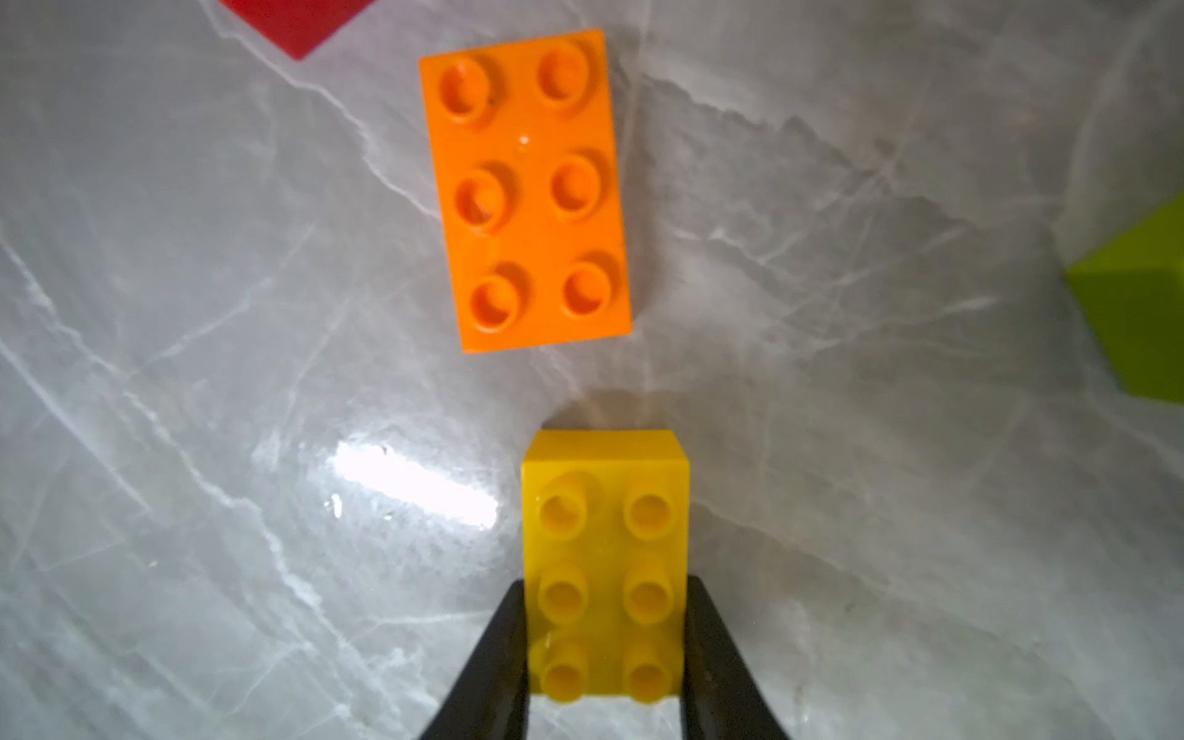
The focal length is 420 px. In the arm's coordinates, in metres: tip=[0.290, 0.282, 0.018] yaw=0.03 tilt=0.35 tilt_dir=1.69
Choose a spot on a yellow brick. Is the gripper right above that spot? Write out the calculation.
Yellow brick: pixel (607, 512)
Spot straight below the gripper: (591, 605)
Error right in the picture ≈ 0.003 m
Error up in the picture ≈ 0.026 m
Picture right, in the arm's axes = (cos(yaw), sin(yaw)) = (cos(0.03), sin(0.03)) = (1.000, 0.030)
Picture up, in the arm's axes = (-sin(yaw), cos(yaw)) = (-0.030, 1.000)
Move = error right × picture right + error up × picture up = 0.003 × (1.000, 0.030) + 0.026 × (-0.030, 1.000) = (0.002, 0.026) m
New position = tip + move = (0.290, 0.282) + (0.002, 0.026) = (0.292, 0.308) m
Distance to move = √(0.002² + 0.026²) = 0.026 m
Lined up (within 0.02 m)? 0.026 ≥ 0.02, so no
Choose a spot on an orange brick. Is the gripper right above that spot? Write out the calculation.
Orange brick: pixel (525, 192)
Spot straight below the gripper: (591, 605)
Error right in the picture ≈ -0.012 m
Error up in the picture ≈ 0.081 m
Picture right, in the arm's axes = (cos(yaw), sin(yaw)) = (cos(0.03), sin(0.03)) = (1.000, 0.030)
Picture up, in the arm's axes = (-sin(yaw), cos(yaw)) = (-0.030, 1.000)
Move = error right × picture right + error up × picture up = -0.012 × (1.000, 0.030) + 0.081 × (-0.030, 1.000) = (-0.014, 0.081) m
New position = tip + move = (0.290, 0.282) + (-0.014, 0.081) = (0.276, 0.363) m
Distance to move = √((-0.014)² + 0.081²) = 0.082 m
Lined up (within 0.02 m)? 0.082 ≥ 0.02, so no
